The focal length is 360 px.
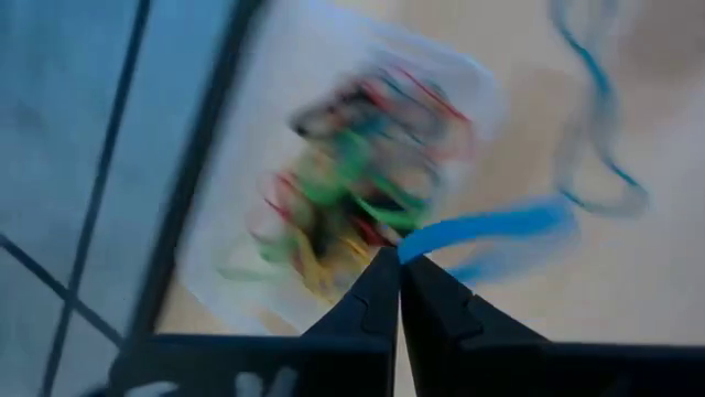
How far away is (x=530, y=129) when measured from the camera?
0.228 metres

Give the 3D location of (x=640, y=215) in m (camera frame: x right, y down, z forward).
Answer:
(0.169, 0.008, 0.210)

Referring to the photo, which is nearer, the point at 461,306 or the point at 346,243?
the point at 461,306

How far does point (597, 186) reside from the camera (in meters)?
0.217

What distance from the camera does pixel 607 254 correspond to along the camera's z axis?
0.217 meters

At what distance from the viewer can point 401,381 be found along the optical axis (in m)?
0.272

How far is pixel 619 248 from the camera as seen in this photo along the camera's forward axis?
21.5cm

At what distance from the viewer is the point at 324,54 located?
0.275 meters

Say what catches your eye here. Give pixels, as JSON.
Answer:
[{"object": "blue rubber band", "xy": [497, 225]}]

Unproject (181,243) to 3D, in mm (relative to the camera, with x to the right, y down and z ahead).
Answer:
(-168, 39, 342)

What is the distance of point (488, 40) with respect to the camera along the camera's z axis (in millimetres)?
232

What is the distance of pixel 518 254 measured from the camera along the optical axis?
0.236 m

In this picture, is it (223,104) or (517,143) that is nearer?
(517,143)

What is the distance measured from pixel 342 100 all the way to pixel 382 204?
0.278ft

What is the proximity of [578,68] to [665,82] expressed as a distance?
45mm

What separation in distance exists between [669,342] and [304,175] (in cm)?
26.1

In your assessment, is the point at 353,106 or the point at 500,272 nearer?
the point at 500,272

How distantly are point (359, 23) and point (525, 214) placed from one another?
0.179m
